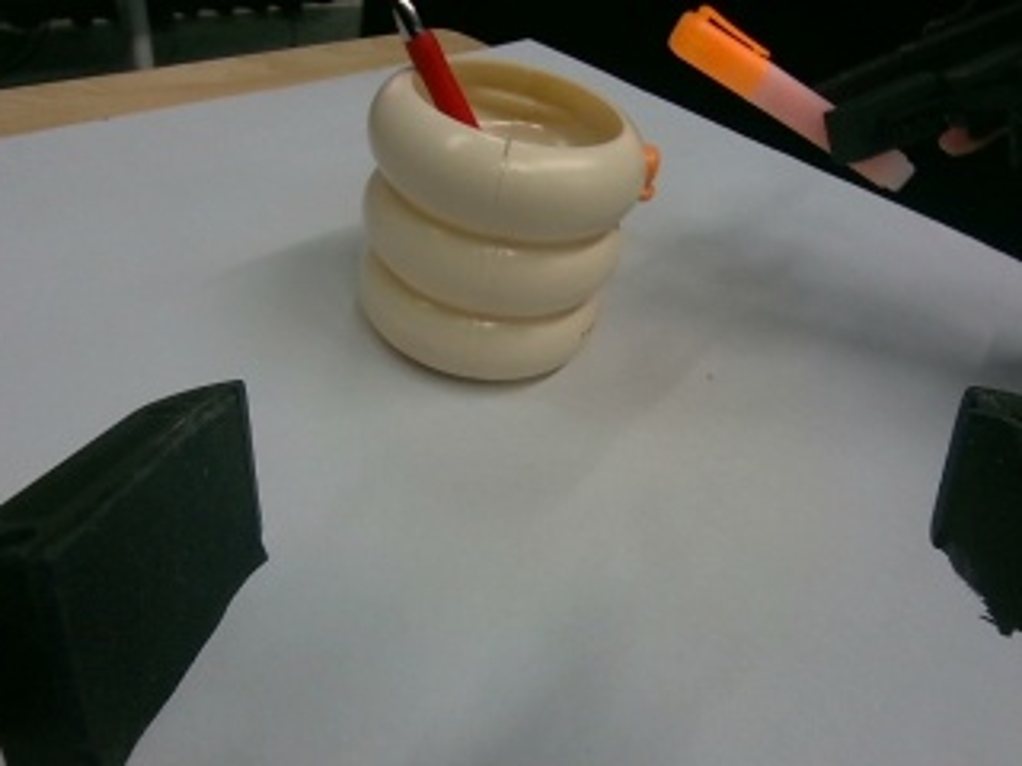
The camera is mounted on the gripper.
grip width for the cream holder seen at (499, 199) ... 92 mm.
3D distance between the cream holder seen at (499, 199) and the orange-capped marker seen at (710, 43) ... 115 mm.
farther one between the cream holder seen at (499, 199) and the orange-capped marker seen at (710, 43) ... The orange-capped marker.
